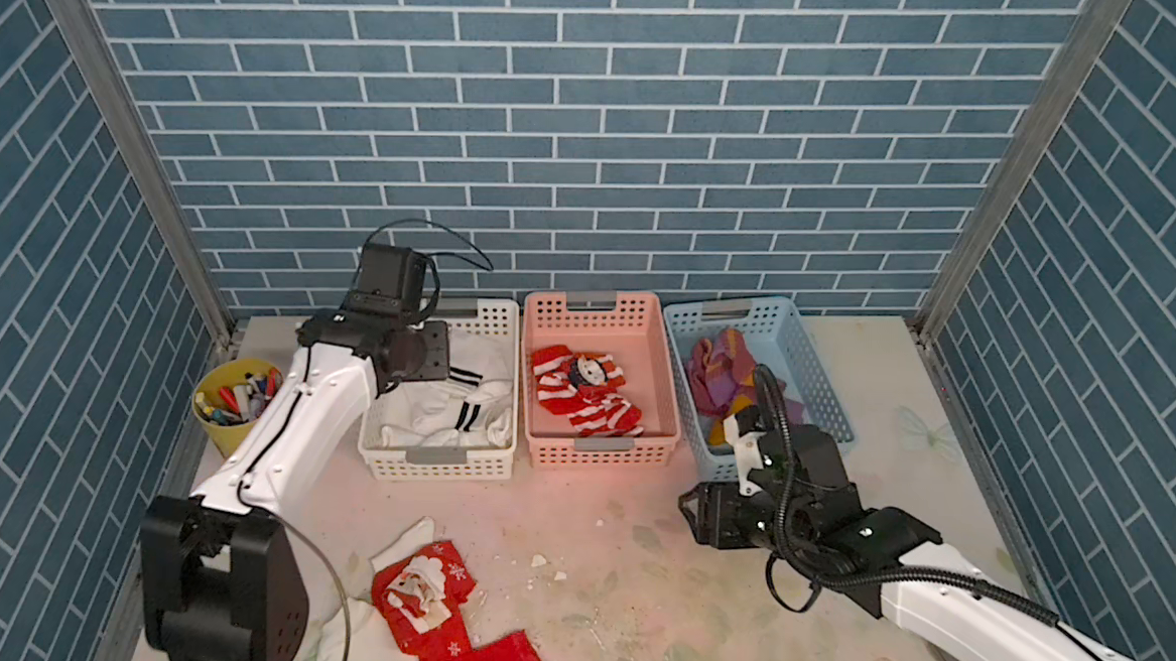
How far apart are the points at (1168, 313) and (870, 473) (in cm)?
39.0
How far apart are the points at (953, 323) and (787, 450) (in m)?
0.77
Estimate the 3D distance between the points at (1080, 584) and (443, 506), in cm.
82.1
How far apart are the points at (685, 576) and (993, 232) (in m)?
0.70
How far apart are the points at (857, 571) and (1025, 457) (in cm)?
60.6
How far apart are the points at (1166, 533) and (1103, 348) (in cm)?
22.2
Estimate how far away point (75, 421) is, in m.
0.89
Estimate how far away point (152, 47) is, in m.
0.91
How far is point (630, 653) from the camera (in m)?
0.89
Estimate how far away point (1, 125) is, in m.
0.77
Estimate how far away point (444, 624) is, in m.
0.87
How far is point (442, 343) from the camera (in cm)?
82.2
